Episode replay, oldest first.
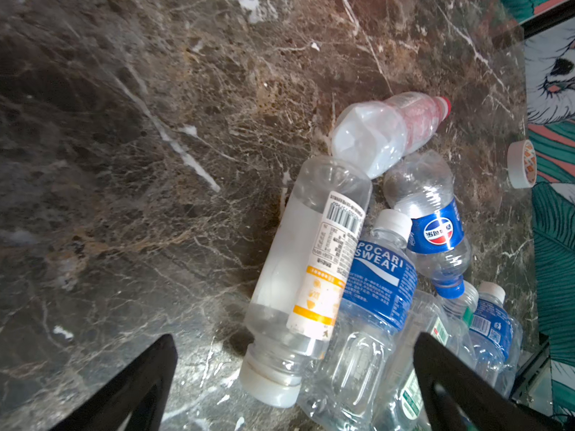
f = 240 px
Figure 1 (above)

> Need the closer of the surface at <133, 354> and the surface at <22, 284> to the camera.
It's the surface at <22, 284>.
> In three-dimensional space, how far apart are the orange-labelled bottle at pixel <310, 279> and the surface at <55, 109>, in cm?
16.2 cm
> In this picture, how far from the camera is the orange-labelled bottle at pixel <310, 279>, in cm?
14.6 cm from the camera.
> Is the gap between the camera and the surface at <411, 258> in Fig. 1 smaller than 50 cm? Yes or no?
Yes
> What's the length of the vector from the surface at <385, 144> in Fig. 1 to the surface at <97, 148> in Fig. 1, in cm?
Looks like 18.2 cm.
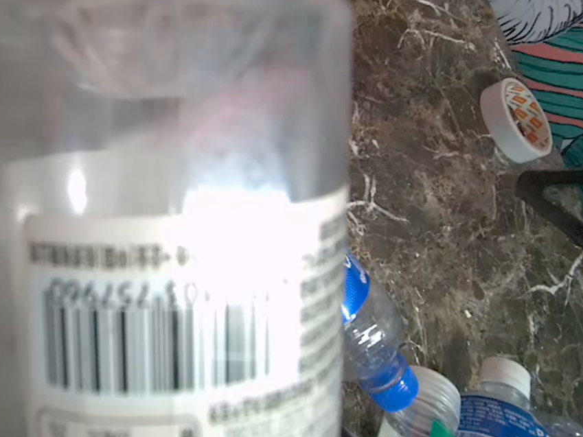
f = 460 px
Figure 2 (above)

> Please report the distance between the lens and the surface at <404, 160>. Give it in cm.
47.6 cm from the camera.
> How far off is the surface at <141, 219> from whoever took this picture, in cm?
That's 5.1 cm.
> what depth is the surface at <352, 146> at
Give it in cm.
The surface at <352, 146> sits about 42.9 cm away.
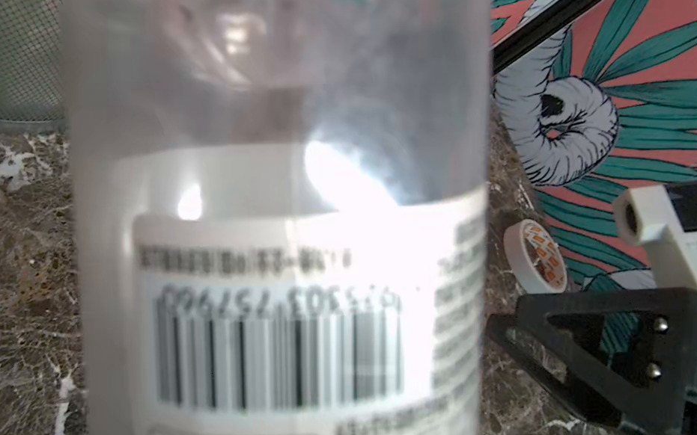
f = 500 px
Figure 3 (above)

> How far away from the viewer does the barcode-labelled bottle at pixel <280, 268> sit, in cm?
Its depth is about 5.3 cm.
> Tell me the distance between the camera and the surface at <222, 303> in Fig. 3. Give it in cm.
5.3 cm.
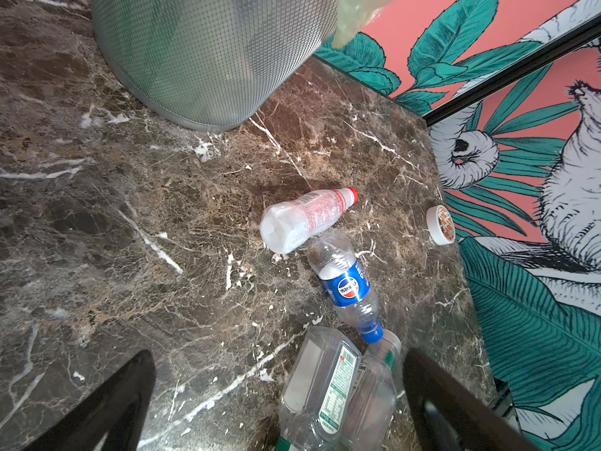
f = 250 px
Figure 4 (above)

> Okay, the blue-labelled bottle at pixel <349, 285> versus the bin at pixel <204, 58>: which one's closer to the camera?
The bin is closer.
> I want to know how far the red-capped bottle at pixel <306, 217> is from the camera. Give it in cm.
Approximately 30.4 cm.
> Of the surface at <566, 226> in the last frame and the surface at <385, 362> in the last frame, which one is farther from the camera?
That would be the surface at <566, 226> in the last frame.
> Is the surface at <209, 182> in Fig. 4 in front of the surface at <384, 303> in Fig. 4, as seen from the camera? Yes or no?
Yes
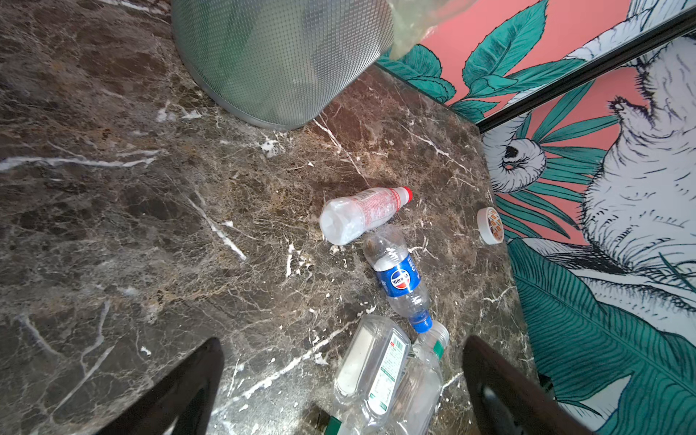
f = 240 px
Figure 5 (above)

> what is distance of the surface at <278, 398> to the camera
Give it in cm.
It's roughly 26.3 cm from the lens.
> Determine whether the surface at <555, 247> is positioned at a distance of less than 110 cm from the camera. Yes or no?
Yes
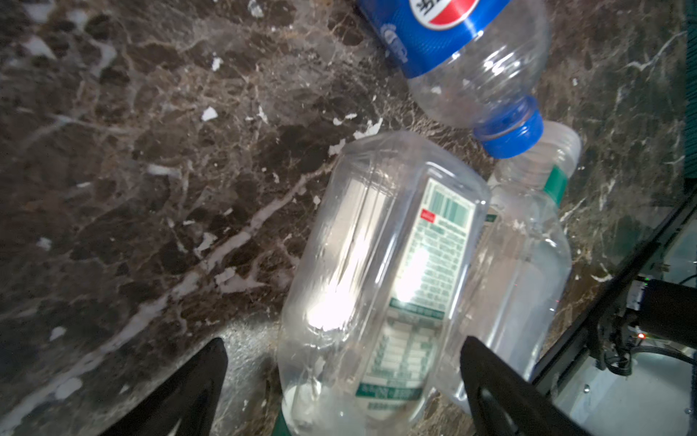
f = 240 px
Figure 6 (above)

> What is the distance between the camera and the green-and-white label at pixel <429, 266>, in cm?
That's 8.6 cm.
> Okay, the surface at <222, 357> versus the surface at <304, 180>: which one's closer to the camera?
The surface at <222, 357> is closer.
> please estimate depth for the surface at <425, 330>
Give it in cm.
Estimated at 8.7 cm.
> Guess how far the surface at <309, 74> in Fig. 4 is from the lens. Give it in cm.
Looks like 48.2 cm.
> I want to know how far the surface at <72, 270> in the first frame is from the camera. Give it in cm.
Depth: 13.2 cm.
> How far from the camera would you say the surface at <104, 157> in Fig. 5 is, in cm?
The depth is 22.5 cm.
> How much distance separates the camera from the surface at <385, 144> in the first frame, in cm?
17.3 cm from the camera.
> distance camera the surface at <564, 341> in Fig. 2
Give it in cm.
It's roughly 56.4 cm from the lens.
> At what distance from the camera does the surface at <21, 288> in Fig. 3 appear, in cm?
Roughly 27.9 cm.
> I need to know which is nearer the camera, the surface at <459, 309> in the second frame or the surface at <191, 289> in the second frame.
That's the surface at <191, 289> in the second frame.
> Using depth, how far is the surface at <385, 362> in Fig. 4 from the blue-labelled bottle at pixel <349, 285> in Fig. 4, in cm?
About 11.5 cm apart.
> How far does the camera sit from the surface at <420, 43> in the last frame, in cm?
Its depth is about 10.3 cm.
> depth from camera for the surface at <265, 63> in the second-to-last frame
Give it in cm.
The surface at <265, 63> in the second-to-last frame sits about 23.3 cm away.
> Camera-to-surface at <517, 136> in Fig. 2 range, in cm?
I'd estimate 58.8 cm.
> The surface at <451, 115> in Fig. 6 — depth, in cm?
12.6 cm from the camera.
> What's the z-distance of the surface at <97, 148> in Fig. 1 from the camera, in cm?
About 13.8 cm.
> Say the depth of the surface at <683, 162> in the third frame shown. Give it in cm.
About 74.4 cm.
